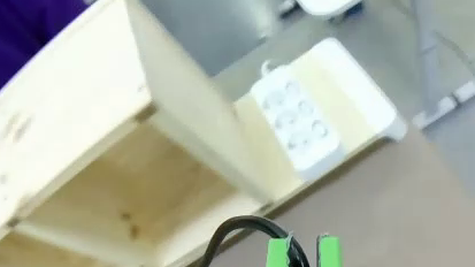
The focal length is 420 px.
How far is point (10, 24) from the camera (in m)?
0.58
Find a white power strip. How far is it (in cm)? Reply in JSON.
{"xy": [309, 139], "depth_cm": 55.8}
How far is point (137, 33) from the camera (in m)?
0.40
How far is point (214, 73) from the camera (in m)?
2.12
